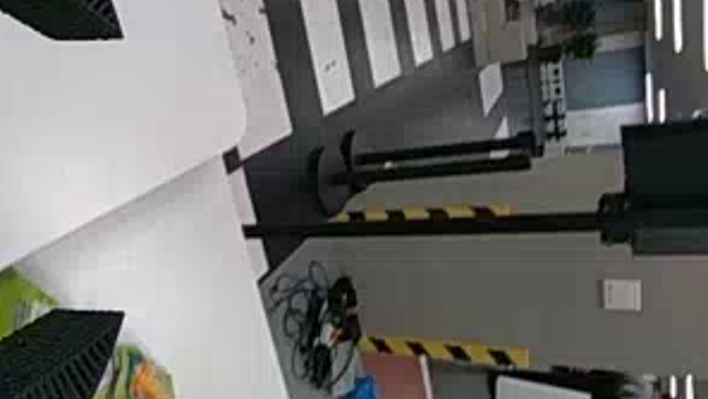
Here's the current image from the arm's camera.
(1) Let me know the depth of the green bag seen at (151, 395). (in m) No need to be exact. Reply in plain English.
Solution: The camera is separated from the green bag seen at (151, 395) by 0.5m.
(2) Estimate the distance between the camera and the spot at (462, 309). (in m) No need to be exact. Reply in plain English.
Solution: The estimated depth of the spot at (462, 309) from the camera is 2.4m.
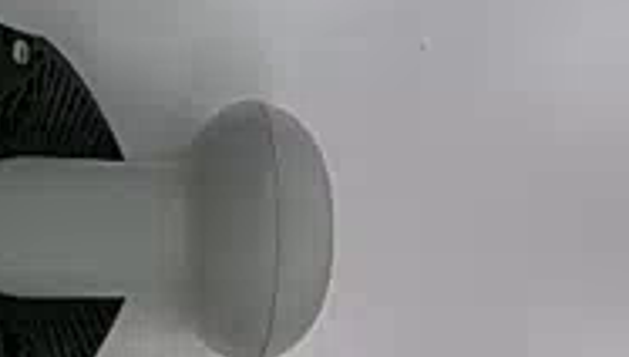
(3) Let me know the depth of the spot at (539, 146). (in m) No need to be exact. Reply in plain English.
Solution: The camera is separated from the spot at (539, 146) by 0.4m.
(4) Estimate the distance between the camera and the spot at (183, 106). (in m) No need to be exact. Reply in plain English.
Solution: The estimated depth of the spot at (183, 106) from the camera is 0.2m.
